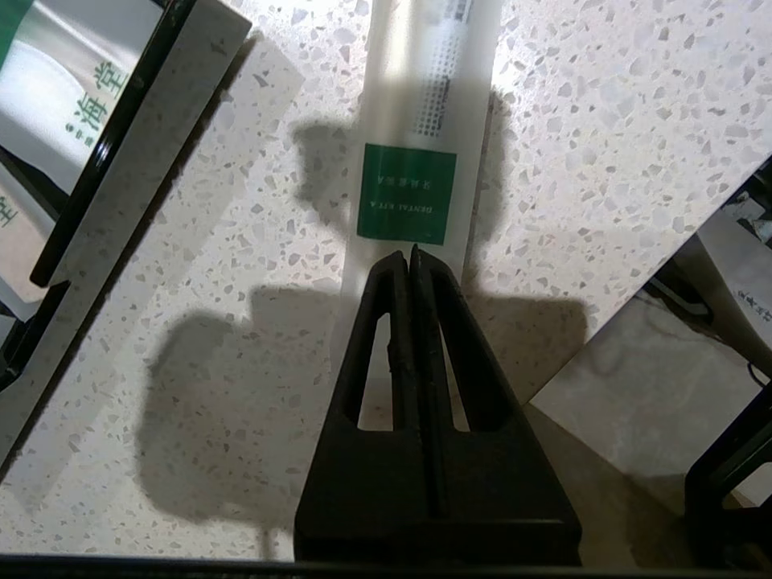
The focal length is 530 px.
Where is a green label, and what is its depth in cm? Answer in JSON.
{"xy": [408, 192], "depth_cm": 15.7}
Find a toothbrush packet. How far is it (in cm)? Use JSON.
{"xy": [425, 88], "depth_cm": 14.9}
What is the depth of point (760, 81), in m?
0.150
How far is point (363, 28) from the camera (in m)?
0.158
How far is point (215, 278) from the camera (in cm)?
18.7
